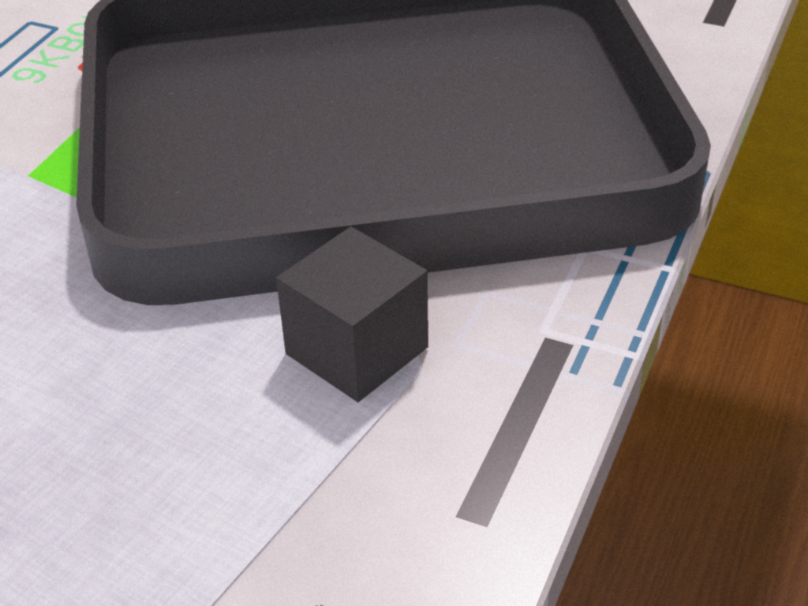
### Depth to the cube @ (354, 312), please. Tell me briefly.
The camera is 0.487 metres from the cube @ (354, 312).

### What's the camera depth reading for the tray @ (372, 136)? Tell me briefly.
About 0.643 metres from the camera.

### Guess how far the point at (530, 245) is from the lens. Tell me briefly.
Maybe 0.568 metres.

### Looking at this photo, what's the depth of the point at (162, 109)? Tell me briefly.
Somewhere near 0.666 metres.

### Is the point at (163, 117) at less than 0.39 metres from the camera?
No

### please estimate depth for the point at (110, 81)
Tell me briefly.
Around 0.687 metres.

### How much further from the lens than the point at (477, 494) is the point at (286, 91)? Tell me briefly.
0.200 metres, approximately.

